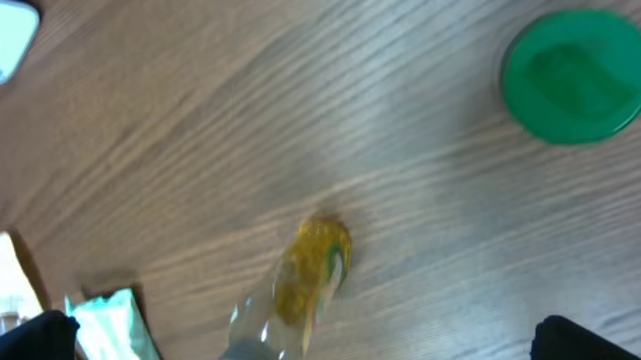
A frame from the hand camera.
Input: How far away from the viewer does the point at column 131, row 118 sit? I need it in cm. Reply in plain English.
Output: The depth of the point at column 131, row 118 is 39.4 centimeters.
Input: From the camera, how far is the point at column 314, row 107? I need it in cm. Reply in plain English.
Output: The point at column 314, row 107 lies at roughly 34.4 centimeters from the camera.
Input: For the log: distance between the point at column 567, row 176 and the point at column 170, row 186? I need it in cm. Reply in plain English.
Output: The distance separating the point at column 567, row 176 and the point at column 170, row 186 is roughly 31.3 centimeters.
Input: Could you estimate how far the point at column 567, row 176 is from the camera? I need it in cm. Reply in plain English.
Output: The depth of the point at column 567, row 176 is 30.7 centimeters.
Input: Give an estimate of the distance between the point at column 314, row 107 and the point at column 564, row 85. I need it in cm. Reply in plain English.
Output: Straight-line distance, the point at column 314, row 107 to the point at column 564, row 85: 17.5 centimeters.
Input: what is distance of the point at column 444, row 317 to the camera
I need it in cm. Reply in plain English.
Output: The z-distance from the camera to the point at column 444, row 317 is 36.1 centimeters.
